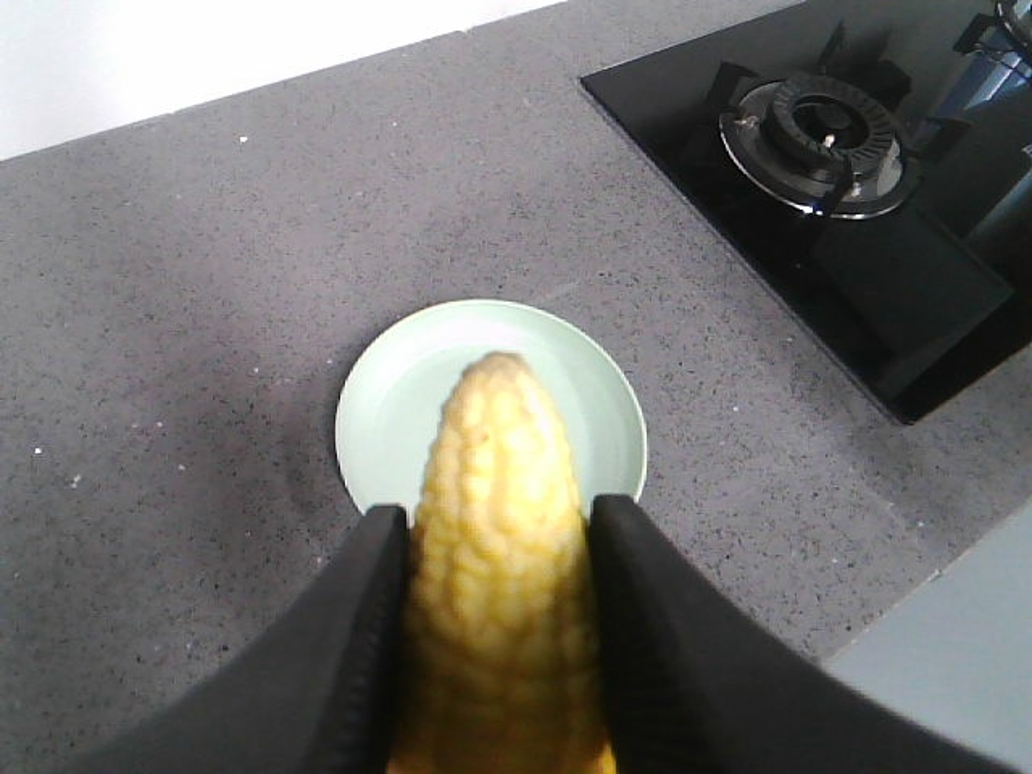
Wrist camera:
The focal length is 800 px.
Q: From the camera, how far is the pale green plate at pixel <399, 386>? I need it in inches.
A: The camera is 20.5 in from the pale green plate at pixel <399, 386>.
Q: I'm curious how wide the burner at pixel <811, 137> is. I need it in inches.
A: I'd estimate 6.5 in.
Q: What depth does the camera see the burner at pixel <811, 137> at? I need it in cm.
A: Estimated at 68.0 cm.
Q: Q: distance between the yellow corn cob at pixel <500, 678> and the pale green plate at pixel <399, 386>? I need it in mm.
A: About 425 mm apart.
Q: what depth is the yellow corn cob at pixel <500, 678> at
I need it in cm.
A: Somewhere near 10.1 cm.
